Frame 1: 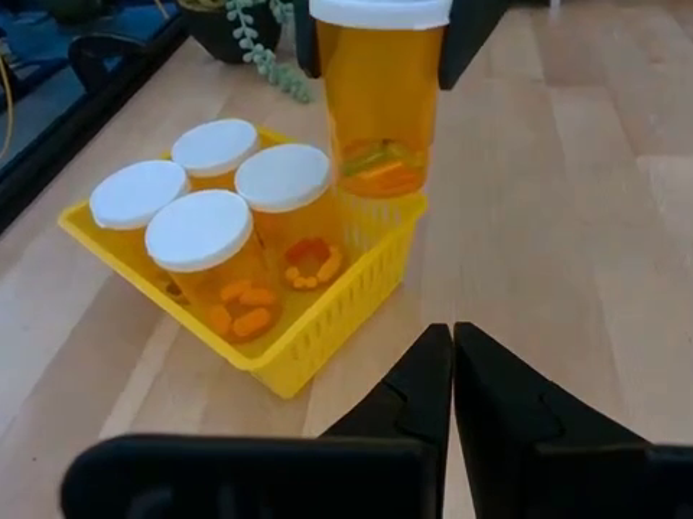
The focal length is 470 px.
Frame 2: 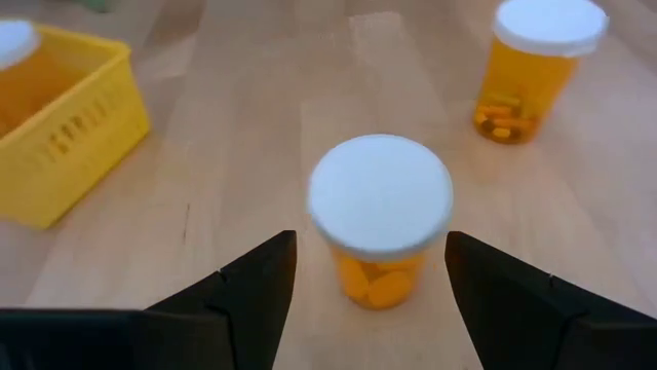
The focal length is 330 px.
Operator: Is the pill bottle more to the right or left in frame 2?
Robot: Right.
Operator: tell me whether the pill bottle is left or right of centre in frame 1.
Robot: Left.
